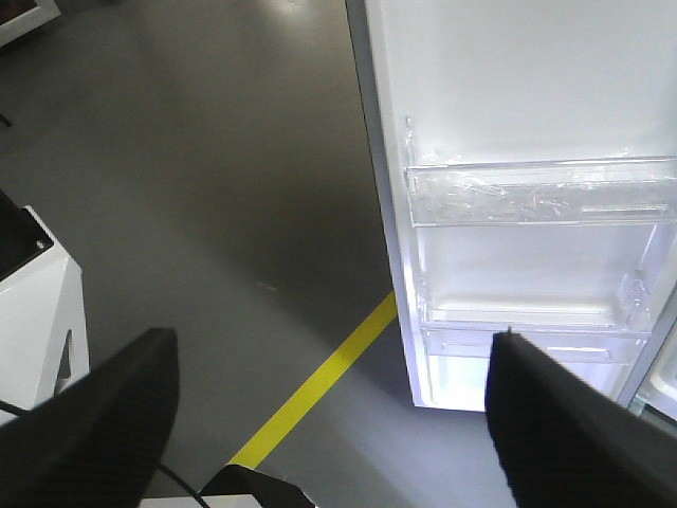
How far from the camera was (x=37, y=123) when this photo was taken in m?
2.417

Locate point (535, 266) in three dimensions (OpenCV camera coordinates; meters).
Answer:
(0.259, 0.035, 0.681)

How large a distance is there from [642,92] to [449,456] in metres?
0.811

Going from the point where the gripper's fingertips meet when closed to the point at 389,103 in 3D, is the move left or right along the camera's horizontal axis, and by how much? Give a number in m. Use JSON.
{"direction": "right", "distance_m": 0.047}

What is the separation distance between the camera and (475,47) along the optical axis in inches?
17.98

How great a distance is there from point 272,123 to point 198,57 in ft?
2.639

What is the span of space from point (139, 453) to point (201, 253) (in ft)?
5.037

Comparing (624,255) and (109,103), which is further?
(109,103)

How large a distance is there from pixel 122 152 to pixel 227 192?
0.605m

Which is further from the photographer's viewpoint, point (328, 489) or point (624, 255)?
point (328, 489)

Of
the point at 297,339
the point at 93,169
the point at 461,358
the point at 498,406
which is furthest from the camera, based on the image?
the point at 93,169

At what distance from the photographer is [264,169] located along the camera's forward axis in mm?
1803

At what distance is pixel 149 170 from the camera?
1.949 m

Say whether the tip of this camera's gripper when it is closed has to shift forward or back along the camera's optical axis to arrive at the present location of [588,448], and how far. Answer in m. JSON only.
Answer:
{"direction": "back", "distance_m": 0.044}

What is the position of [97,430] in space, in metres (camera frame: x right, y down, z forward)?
(-0.036, 0.029, 0.079)

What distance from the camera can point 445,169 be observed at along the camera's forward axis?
1.631 feet

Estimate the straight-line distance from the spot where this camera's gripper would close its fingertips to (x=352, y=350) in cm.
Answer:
115.4

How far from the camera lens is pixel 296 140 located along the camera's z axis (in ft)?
6.153

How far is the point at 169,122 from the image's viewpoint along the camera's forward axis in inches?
85.10

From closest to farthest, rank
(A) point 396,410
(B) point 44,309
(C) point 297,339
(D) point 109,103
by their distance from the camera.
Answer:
(B) point 44,309 < (A) point 396,410 < (C) point 297,339 < (D) point 109,103

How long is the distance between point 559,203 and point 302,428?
2.752 ft

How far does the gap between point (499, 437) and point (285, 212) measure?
153.3 cm

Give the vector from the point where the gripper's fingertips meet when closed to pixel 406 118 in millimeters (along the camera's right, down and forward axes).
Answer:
(66, -145, 375)

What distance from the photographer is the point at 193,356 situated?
1.337m

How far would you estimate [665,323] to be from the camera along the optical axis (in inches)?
26.52

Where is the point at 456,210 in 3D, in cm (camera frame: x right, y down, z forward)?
(12.0, -2.9, 52.1)

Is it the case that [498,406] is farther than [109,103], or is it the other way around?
[109,103]
